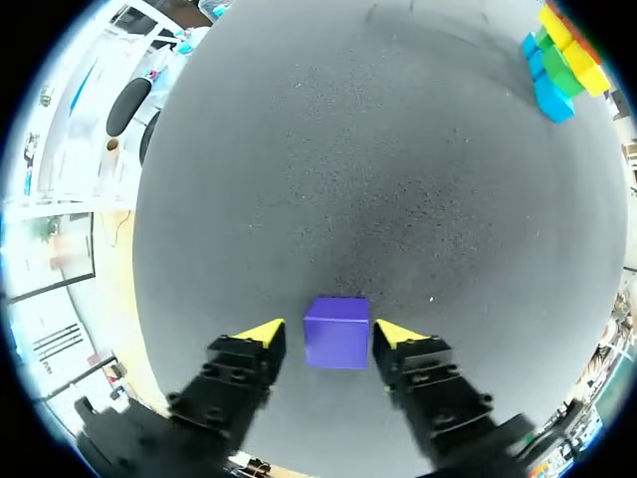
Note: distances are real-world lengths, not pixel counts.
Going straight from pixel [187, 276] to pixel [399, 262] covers 6.0in.
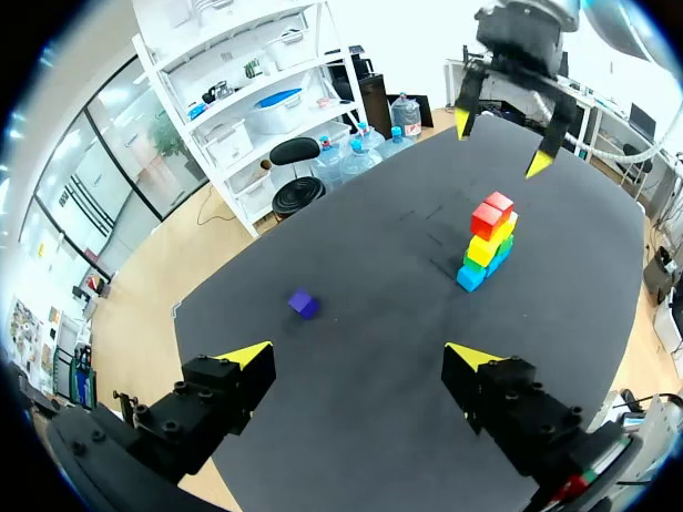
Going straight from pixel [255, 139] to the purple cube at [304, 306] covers 58.5in.
